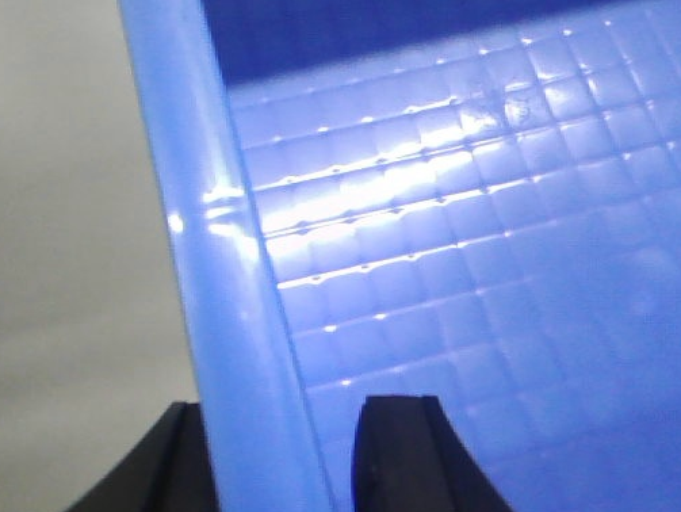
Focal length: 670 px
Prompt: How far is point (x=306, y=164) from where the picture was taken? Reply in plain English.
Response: Maybe 11.1 inches.

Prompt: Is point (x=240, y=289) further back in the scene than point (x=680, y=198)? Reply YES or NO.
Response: NO

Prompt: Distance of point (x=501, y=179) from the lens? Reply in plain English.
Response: 11.3 inches or so.

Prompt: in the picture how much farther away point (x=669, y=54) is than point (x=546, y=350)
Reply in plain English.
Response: That's about 2.2 inches.

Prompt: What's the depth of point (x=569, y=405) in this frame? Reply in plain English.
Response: The depth is 10.1 inches.

